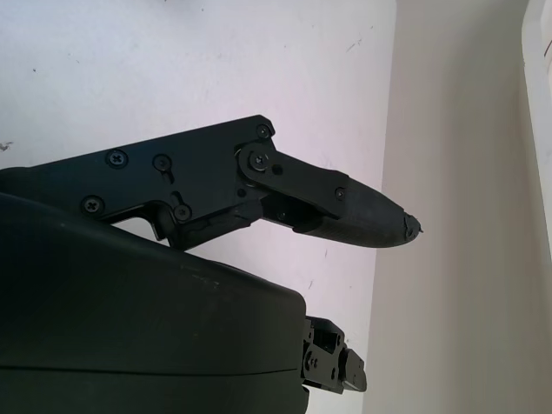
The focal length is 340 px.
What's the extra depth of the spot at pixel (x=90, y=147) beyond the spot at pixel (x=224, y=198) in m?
approx. 0.102 m
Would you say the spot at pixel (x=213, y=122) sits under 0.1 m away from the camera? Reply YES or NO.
NO
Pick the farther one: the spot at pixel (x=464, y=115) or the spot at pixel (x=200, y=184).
the spot at pixel (x=464, y=115)
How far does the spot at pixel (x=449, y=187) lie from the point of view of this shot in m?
approx. 0.551 m
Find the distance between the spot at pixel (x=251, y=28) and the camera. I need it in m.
approx. 0.312 m
